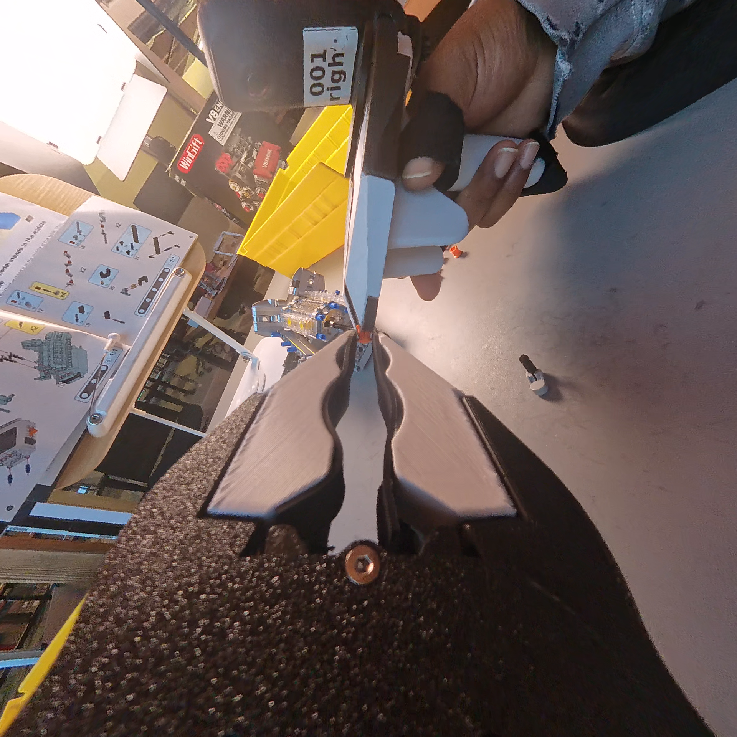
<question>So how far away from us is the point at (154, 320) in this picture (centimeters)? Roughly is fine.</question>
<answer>~35 centimeters</answer>
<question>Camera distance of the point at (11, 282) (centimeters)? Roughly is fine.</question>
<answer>~33 centimeters</answer>
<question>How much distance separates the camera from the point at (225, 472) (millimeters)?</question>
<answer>~72 millimeters</answer>
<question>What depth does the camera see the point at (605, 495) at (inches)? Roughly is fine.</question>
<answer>~5 inches</answer>
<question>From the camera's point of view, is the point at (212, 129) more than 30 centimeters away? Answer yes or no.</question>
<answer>yes</answer>
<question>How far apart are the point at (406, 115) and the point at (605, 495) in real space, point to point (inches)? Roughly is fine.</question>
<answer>~8 inches</answer>
